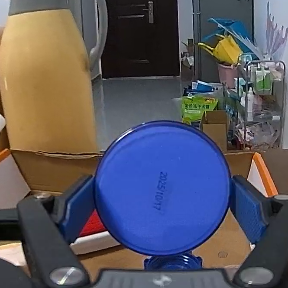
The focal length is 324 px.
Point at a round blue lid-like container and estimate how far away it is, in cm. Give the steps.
Location: (162, 192)
Edges: (105, 151), (219, 225)
Apparent size = √((219 - 105)² + (225 - 151)²) = 136 px
Physical size ≈ 5.9 cm
Depth = focal length · physical size / apparent size = 324 · 5.9 / 136 = 14.1 cm
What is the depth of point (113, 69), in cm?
467.5
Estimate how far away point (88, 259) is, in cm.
29.6
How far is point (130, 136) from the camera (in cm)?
14.3
